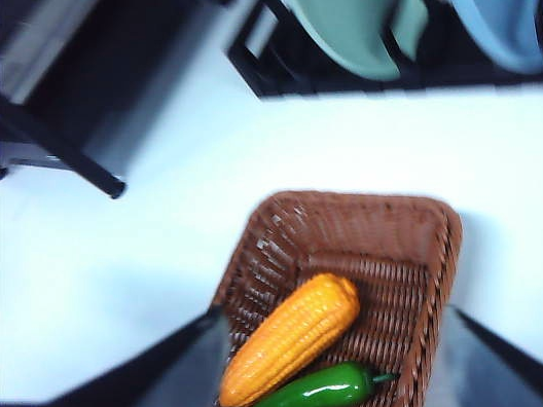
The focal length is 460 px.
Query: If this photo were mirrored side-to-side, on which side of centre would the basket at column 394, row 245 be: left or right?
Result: left
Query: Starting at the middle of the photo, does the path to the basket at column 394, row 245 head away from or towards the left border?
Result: away from
